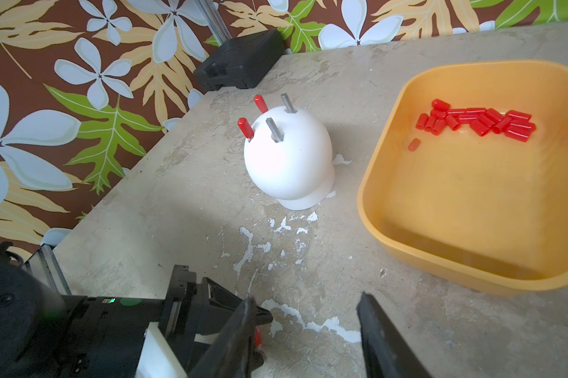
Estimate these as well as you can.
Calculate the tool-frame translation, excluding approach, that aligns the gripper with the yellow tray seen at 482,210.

Right: 18.2 cm, then down: 4.7 cm.

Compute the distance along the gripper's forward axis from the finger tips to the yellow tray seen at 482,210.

About 14.1 cm.

